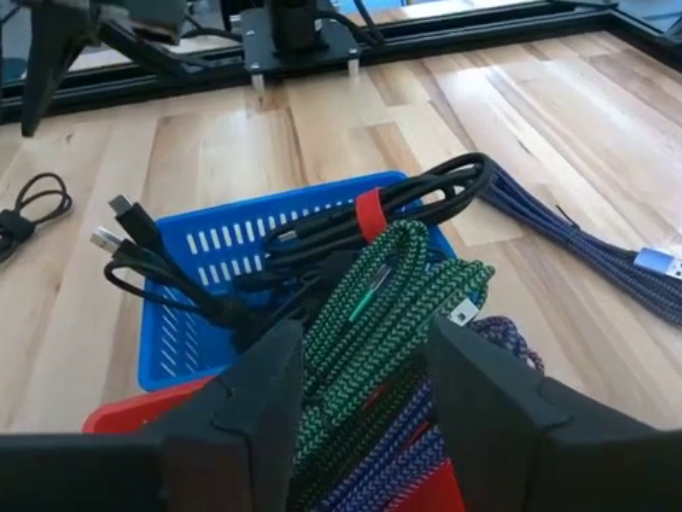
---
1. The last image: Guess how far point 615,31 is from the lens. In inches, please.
21.2
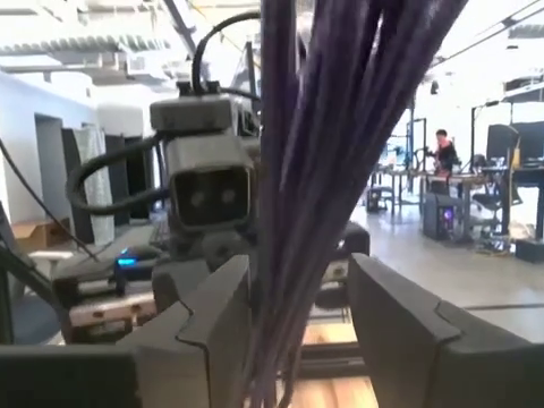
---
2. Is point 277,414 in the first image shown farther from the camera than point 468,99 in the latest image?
no
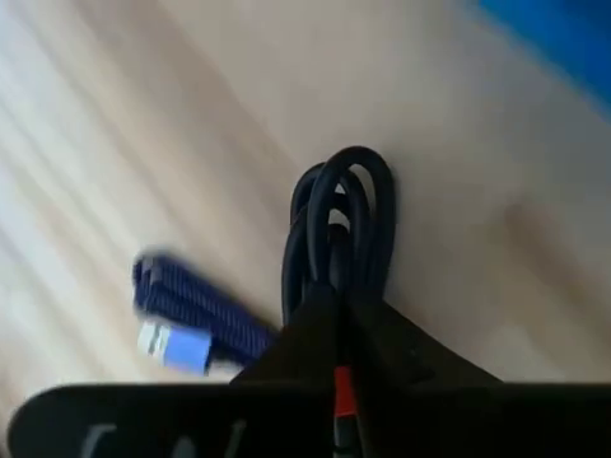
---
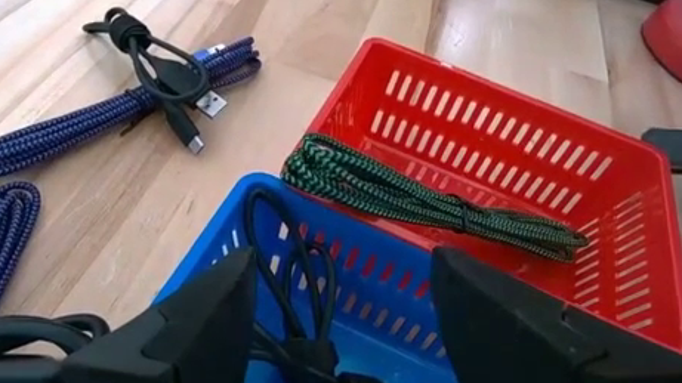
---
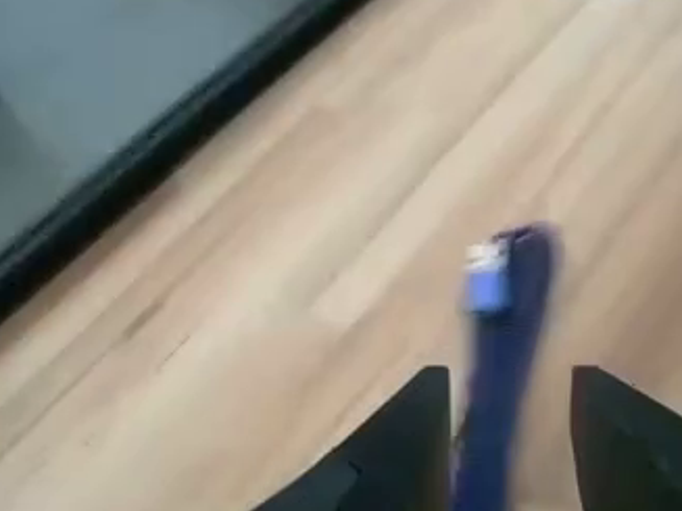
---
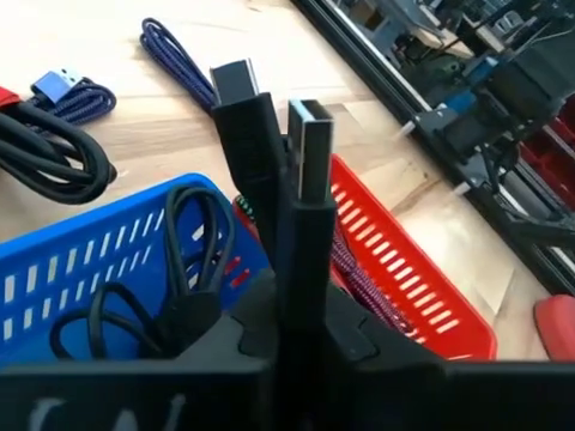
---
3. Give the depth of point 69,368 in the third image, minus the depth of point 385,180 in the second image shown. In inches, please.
-201.9
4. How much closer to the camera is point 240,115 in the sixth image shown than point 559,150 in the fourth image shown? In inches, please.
6.1
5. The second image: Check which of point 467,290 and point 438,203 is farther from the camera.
point 438,203
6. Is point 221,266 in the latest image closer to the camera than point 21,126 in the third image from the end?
yes
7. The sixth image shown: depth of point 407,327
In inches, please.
10.1
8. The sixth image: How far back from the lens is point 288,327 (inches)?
2.9
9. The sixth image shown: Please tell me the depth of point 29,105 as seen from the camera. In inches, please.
6.1
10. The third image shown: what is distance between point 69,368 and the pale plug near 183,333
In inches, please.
4.1
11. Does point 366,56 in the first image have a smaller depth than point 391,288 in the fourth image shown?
no
